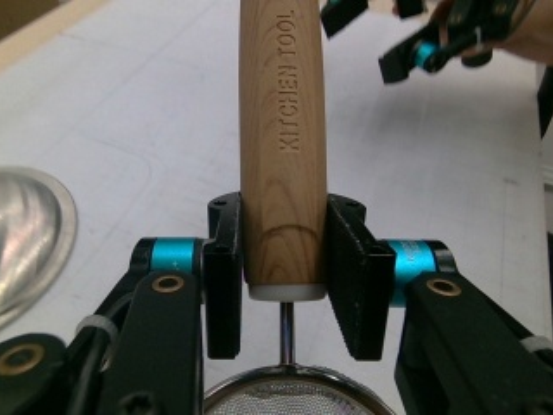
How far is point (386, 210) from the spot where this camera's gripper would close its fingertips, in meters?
0.183

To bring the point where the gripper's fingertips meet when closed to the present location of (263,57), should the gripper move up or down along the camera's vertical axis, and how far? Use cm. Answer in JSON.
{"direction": "up", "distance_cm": 4.8}

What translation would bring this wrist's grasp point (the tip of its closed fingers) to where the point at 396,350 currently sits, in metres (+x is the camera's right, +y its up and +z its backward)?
(0.066, -0.073, -0.102)

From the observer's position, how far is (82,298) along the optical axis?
0.221 metres

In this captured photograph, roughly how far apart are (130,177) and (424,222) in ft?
0.725

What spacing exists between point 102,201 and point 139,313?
0.769ft

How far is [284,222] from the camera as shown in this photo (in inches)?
3.84

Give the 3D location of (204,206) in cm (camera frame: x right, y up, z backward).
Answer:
(-5.3, 0.1, -27.1)

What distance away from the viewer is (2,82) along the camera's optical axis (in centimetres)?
35.6

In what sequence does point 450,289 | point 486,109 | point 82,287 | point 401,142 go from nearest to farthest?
point 450,289
point 82,287
point 401,142
point 486,109

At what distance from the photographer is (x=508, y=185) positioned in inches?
11.81

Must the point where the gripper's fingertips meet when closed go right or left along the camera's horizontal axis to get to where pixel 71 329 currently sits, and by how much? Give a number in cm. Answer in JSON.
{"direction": "left", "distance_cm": 12.0}

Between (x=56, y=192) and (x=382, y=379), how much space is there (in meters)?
0.252

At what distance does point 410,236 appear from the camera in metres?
0.265

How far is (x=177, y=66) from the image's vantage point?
0.384 m

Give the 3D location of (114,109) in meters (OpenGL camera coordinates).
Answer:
(-0.150, 0.090, -0.336)

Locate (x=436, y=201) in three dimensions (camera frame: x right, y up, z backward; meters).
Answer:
(0.117, 0.004, -0.286)

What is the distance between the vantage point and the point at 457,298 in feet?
0.229

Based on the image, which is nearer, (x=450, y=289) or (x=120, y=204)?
(x=450, y=289)

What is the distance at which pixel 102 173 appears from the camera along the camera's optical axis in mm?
285

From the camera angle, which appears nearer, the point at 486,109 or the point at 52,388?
the point at 52,388

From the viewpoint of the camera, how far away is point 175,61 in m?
0.390

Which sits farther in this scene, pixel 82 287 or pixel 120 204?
pixel 120 204

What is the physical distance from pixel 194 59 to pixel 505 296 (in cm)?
34.7

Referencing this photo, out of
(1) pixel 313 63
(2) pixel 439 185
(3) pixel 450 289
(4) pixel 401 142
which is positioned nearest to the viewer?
(3) pixel 450 289

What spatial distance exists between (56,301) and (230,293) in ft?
0.630

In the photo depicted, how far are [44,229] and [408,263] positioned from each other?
0.248 m
